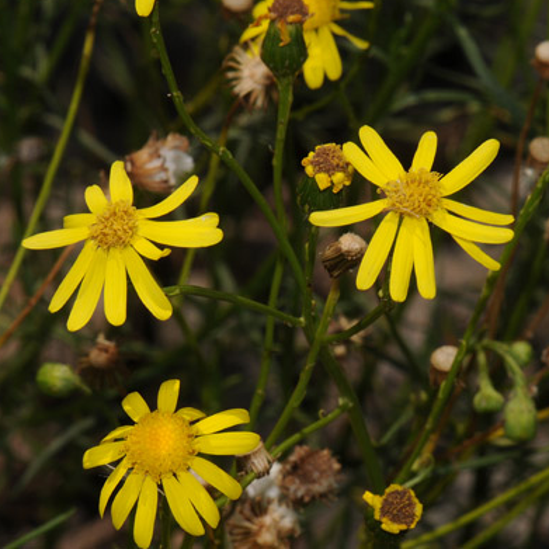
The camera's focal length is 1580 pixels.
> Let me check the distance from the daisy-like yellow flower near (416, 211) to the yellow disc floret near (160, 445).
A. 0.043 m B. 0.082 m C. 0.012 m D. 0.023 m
A
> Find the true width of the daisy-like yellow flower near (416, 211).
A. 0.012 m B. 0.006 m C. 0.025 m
C
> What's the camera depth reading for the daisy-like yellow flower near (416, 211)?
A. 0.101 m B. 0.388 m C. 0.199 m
C
